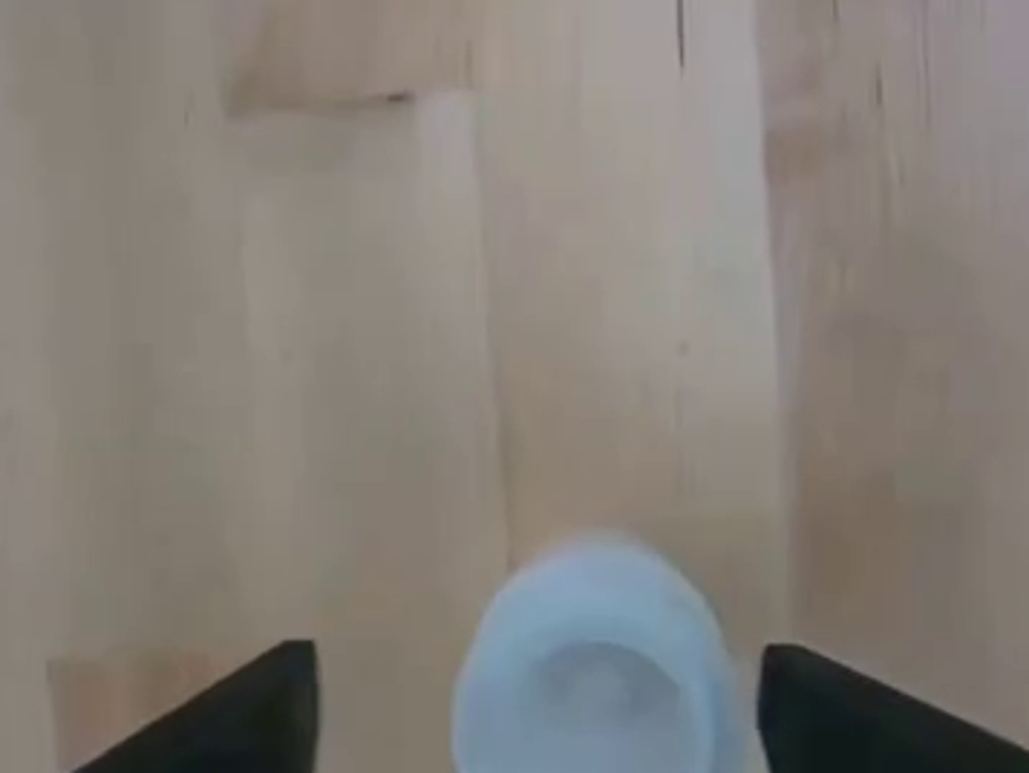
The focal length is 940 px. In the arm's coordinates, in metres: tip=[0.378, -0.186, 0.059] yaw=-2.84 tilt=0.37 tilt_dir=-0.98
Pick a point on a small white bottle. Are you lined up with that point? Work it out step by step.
Small white bottle: pixel (592, 708)
Spot straight below the gripper: (543, 682)
Offset right in the picture ≈ 0.004 m
Offset up in the picture ≈ 0.001 m
Picture right, in the arm's axes = (cos(yaw), sin(yaw)) = (cos(-2.84), sin(-2.84)) = (-0.955, -0.297)
Picture up, in the arm's axes = (-sin(yaw), cos(yaw)) = (0.297, -0.955)
Move = offset right × picture right + offset up × picture up = 0.004 × (-0.955, -0.297) + 0.001 × (0.297, -0.955) = (-0.004, -0.002) m
Target = tip + move = (0.378, -0.186) + (-0.004, -0.002) = (0.374, -0.188) m
Length of the move = √((-0.004)² + (-0.002)²) = 0.004 m
Lined up (within 0.02 m)? 0.004 < 0.02, so yes
